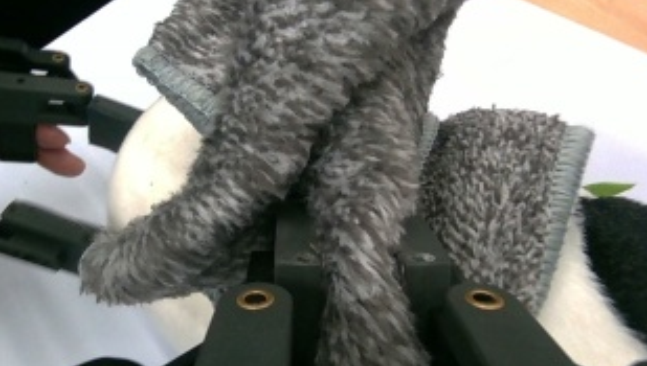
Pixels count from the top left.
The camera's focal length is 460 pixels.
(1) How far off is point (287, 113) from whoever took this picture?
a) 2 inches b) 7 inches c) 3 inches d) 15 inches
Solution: c
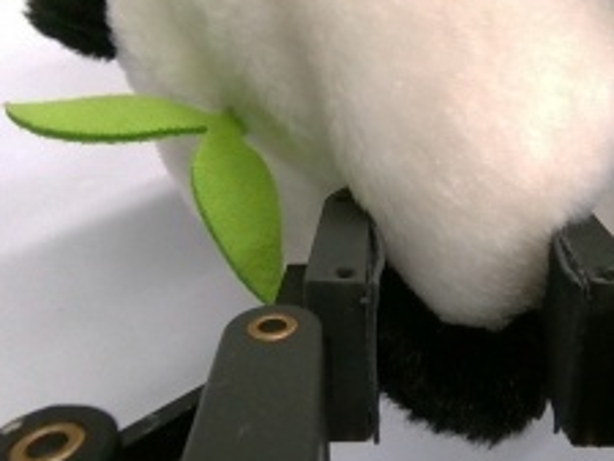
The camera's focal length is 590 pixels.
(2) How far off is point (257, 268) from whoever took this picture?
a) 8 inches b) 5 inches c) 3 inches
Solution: b
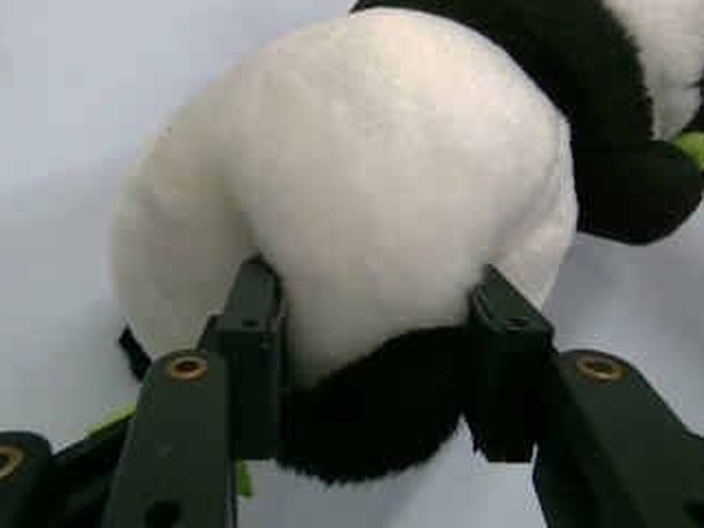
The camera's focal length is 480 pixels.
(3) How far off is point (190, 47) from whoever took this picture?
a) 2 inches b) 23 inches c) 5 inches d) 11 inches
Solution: d
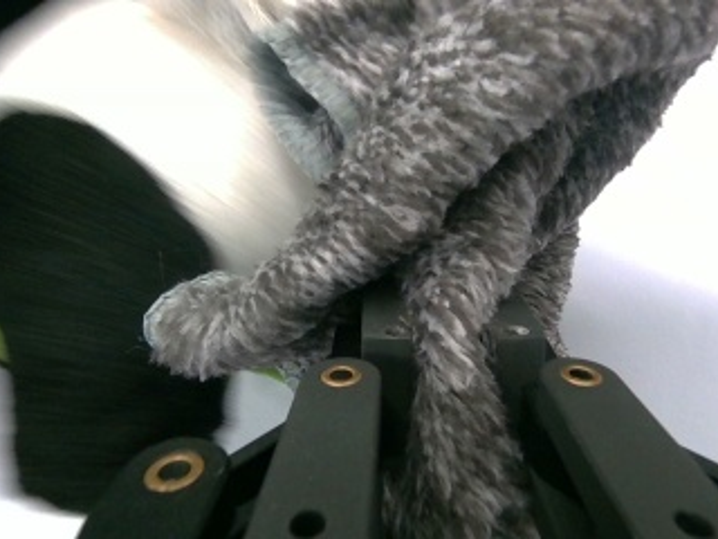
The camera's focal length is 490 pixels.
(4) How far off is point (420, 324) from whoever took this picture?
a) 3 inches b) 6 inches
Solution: a
